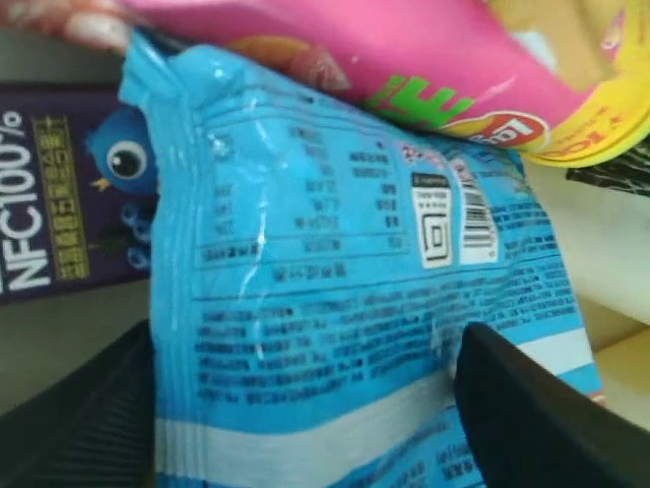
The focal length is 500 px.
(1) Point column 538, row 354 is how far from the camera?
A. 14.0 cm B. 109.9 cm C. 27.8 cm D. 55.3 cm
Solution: A
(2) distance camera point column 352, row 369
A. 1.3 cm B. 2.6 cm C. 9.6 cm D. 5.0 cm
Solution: C
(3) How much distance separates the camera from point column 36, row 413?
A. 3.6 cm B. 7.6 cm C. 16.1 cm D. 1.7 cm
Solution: B
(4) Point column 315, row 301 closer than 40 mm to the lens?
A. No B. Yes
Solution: A
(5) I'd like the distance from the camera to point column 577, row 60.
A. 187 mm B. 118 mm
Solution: B
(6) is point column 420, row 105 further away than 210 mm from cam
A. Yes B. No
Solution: B
